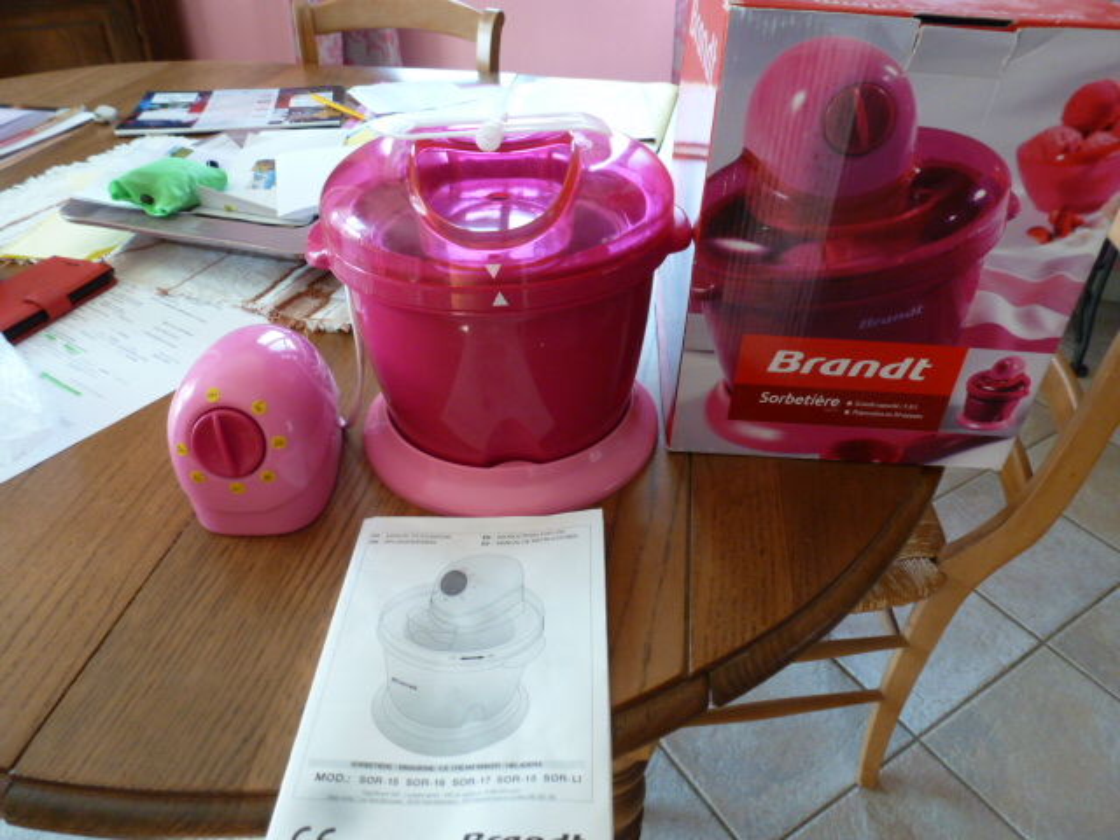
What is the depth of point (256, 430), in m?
0.441
